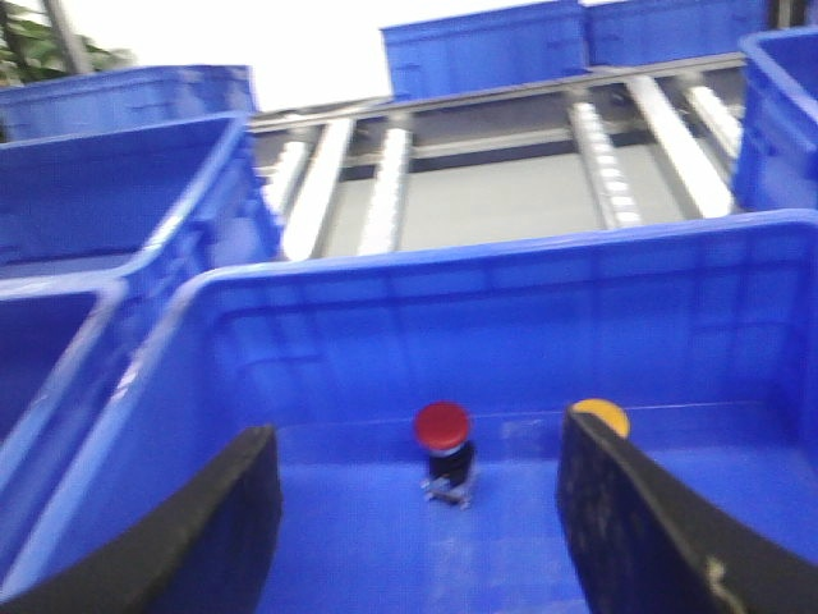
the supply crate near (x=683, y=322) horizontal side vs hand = Right.
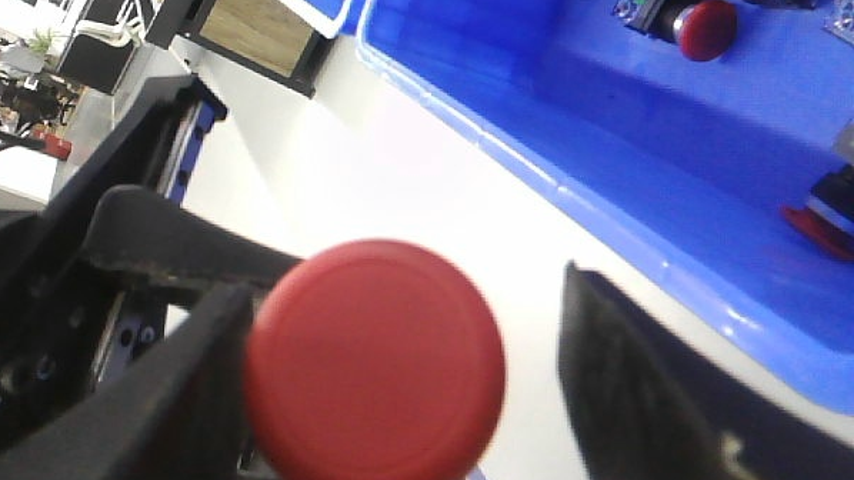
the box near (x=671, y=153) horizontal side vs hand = Right.
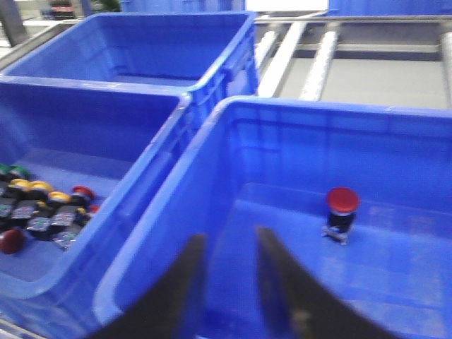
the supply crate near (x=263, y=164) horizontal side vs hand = Right.
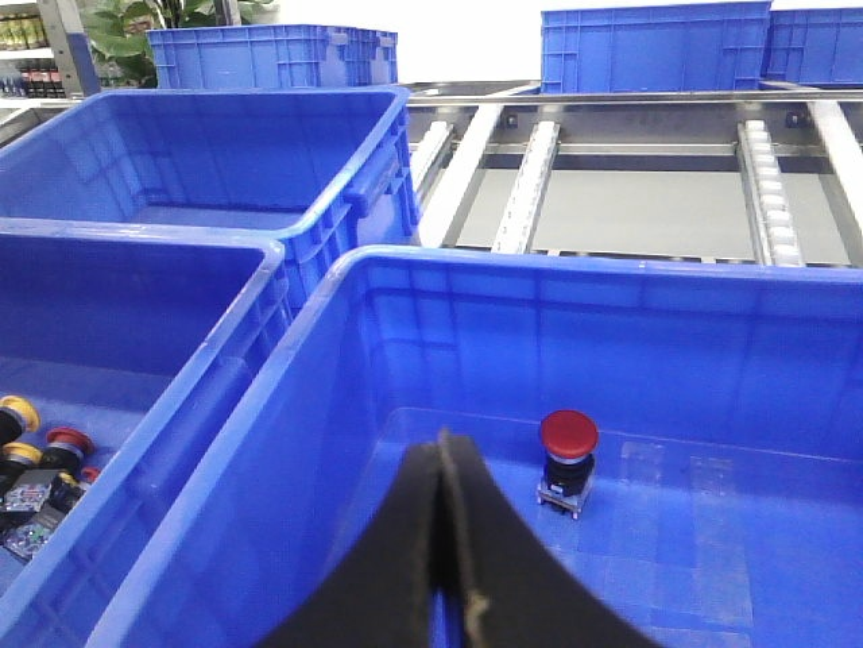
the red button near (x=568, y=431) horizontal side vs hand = Right.
